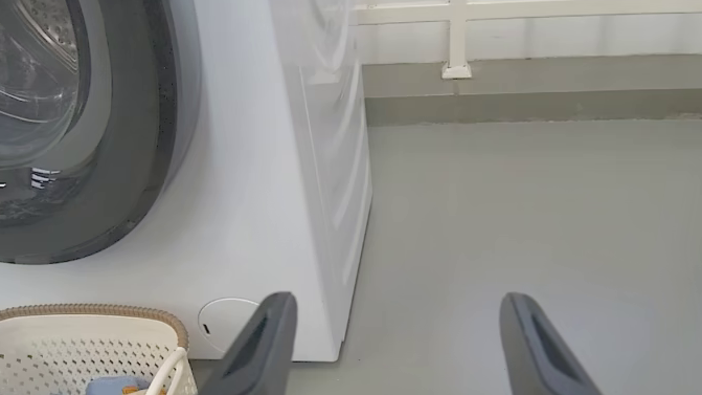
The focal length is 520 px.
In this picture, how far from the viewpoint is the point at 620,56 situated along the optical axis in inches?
51.65

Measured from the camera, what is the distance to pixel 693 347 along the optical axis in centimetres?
60.1

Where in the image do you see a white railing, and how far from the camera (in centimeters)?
[653,6], 111.5 centimeters

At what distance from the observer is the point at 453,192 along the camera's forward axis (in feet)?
3.185

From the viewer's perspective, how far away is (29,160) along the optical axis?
19.28 inches

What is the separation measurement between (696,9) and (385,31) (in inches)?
27.46

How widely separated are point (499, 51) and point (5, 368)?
121.9 centimetres

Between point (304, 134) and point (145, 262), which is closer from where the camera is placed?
point (304, 134)

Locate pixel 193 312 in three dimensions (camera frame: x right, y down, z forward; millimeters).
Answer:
(-180, 132, 599)

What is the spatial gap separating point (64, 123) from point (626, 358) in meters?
0.652

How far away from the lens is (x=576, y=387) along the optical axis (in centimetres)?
7.8

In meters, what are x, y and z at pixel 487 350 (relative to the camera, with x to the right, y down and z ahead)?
(0.169, 0.191, 0.634)

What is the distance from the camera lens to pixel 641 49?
1.297 meters

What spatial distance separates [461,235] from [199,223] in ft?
1.528

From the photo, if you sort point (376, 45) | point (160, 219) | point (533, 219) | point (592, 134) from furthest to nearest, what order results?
1. point (376, 45)
2. point (592, 134)
3. point (533, 219)
4. point (160, 219)

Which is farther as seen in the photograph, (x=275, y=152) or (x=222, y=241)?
(x=222, y=241)

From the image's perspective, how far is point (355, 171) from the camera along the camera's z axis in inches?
29.83

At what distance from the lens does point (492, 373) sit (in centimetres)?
60.3
